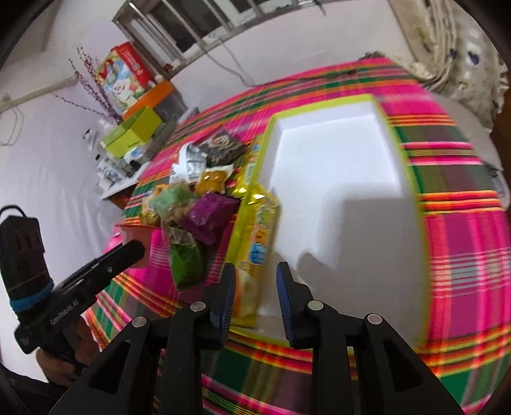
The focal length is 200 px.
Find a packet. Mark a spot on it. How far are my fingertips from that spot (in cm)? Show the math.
Where the fingertips would meet: at (256, 271), depth: about 12.9 cm
Packet: at (258, 218), depth: about 17.6 cm
Ahead = object depth - fingertip depth = 17.6 - 12.9 = 4.7 cm
Right of the fingertips: about 0.2 cm
Down from the fingertips: about -3.6 cm
Total distance = sqrt(ahead^2 + right^2 + down^2) = sqrt(4.7^2 + 0.2^2 + (-3.6)^2) = 5.9 cm
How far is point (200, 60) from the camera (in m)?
0.626
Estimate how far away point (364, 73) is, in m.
0.298
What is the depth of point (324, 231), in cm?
16.7
